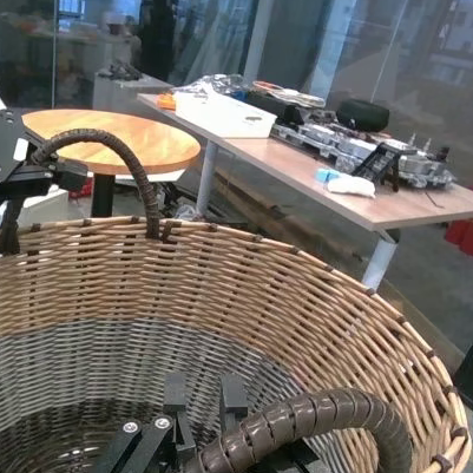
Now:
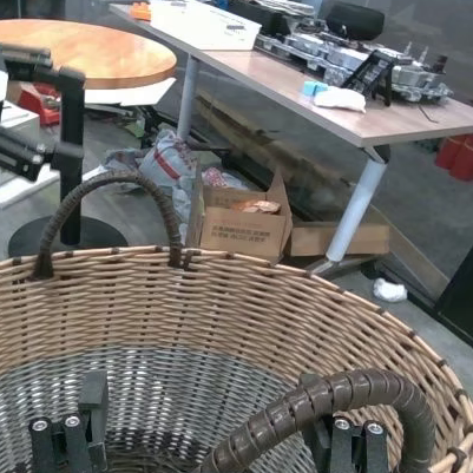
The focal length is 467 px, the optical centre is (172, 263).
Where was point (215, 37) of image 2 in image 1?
[234, 126]
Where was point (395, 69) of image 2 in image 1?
[401, 158]
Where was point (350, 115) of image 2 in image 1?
[361, 200]
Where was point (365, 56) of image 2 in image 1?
[373, 146]
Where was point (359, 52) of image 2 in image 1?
[367, 142]
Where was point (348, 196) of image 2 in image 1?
[361, 271]
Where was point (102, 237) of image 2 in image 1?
hidden
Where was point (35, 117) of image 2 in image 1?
[64, 192]
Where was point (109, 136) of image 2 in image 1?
[130, 208]
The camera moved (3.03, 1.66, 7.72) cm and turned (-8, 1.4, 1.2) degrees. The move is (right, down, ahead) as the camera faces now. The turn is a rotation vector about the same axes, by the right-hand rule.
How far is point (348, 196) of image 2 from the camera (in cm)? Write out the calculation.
Same point in image 1: (361, 271)
Lens distortion: small
With the camera's turn undone = (361, 271) rotated by (8, -1.4, -1.2) degrees = (349, 202)
Disparity in y = 202 - 196 = 6 px, too small to triangulate
Depth ~ 210.2 cm
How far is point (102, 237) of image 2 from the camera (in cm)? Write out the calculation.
Same point in image 1: hidden, so can't triangulate
Depth ~ 177.7 cm
